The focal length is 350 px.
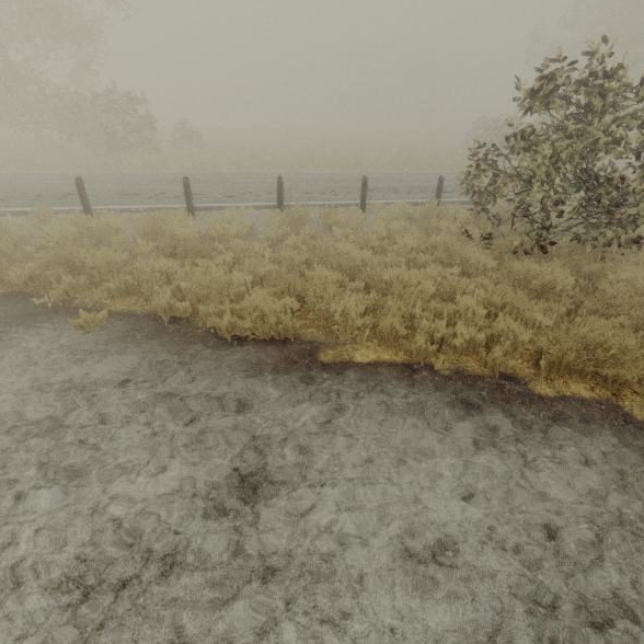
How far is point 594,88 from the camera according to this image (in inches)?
231

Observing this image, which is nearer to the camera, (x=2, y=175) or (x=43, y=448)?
(x=43, y=448)

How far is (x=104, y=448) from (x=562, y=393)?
16.9 ft

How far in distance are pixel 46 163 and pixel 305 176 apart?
12.8 metres

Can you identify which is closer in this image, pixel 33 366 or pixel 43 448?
pixel 43 448

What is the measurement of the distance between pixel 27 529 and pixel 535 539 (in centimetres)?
411

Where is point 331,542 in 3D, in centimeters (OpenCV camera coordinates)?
(8, 177, 280)

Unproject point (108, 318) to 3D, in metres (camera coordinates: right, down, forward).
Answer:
(-3.33, -0.06, 5.50)

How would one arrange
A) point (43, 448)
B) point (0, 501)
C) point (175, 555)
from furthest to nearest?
point (43, 448), point (0, 501), point (175, 555)

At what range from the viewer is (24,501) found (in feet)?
9.96

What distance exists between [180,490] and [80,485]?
907mm

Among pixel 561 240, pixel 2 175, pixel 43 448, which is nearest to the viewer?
pixel 43 448

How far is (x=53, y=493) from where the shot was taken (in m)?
3.10

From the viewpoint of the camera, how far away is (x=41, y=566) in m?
2.61

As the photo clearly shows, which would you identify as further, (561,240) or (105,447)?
(561,240)

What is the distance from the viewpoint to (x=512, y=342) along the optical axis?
15.3ft

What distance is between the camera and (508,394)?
13.8 feet

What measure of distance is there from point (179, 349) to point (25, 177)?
13.4 m

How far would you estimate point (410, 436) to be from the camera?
12.1 feet

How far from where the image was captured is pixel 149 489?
10.3 ft

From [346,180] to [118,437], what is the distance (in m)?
13.6

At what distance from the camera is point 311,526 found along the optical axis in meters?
2.90

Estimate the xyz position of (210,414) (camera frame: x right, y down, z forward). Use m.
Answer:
(-1.23, 1.03, 3.89)
